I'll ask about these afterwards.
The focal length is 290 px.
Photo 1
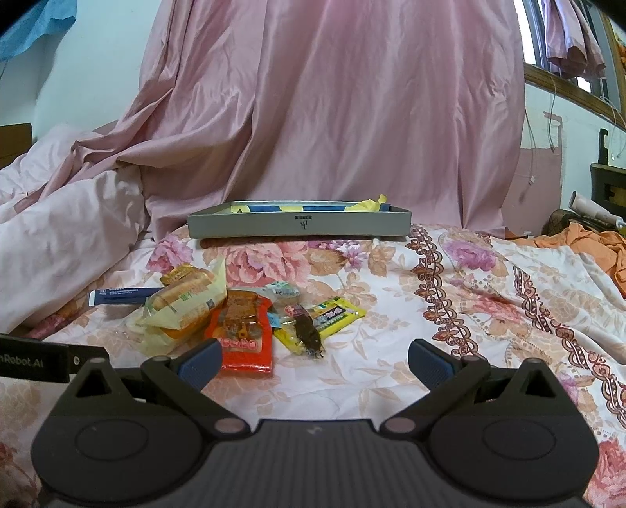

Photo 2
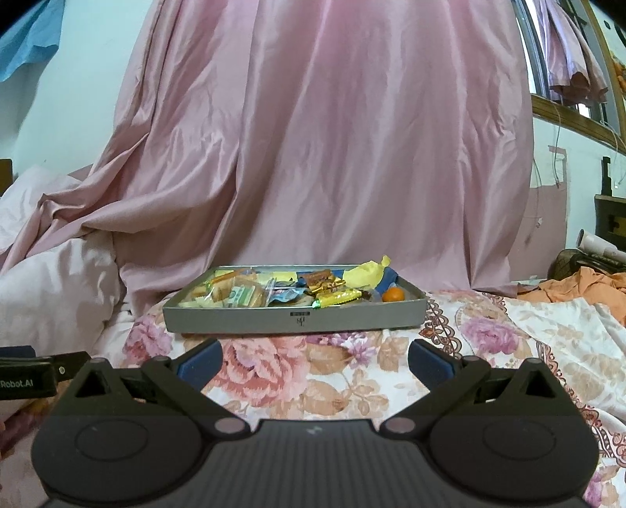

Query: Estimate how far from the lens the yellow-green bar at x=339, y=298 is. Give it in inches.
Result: 13.1
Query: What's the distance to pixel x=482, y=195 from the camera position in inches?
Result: 23.3
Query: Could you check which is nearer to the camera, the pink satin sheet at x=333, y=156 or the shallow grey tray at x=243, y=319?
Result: shallow grey tray
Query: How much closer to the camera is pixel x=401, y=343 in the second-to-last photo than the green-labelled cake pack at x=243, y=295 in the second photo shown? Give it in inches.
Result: 2.0
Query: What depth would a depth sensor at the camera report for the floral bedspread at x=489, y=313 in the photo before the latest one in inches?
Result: 13.1
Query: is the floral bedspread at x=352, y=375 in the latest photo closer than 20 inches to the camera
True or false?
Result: True
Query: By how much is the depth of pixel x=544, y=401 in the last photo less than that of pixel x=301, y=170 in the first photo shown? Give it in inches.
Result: 24.0
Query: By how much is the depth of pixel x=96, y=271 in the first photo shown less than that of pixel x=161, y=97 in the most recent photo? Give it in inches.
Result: 4.1
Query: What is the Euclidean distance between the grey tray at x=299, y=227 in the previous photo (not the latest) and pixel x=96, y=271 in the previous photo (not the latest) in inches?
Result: 12.8
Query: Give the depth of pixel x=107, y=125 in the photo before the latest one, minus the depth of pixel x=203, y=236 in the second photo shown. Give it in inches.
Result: 8.5
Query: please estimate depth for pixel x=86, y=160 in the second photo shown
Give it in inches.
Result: 26.5
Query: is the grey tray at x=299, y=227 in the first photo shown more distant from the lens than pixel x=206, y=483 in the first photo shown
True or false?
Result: True
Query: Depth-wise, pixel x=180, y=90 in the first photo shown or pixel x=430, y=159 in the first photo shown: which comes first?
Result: pixel x=180, y=90 in the first photo shown
